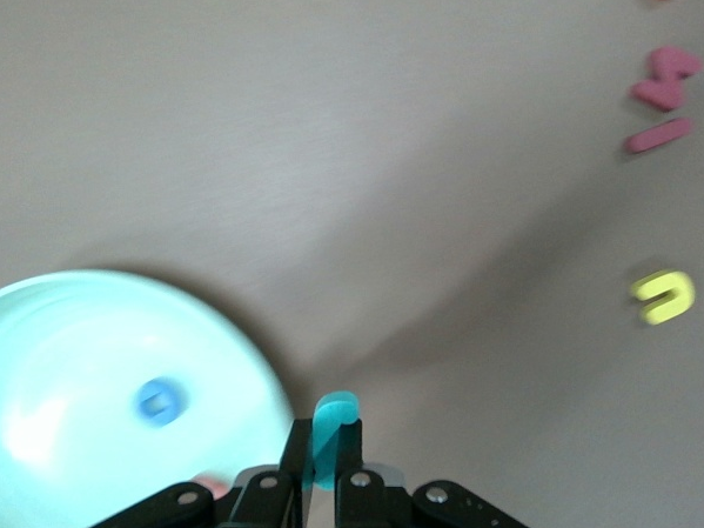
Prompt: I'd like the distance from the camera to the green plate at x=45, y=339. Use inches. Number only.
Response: 9.4

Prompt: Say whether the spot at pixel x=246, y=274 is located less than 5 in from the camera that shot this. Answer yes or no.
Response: no

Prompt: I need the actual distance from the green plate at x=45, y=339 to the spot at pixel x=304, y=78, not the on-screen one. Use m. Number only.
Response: 0.191

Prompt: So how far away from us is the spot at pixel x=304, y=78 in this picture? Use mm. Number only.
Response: 225

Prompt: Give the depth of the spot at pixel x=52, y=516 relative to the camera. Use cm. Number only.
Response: 25.4

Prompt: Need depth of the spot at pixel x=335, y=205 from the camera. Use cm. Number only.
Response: 23.3

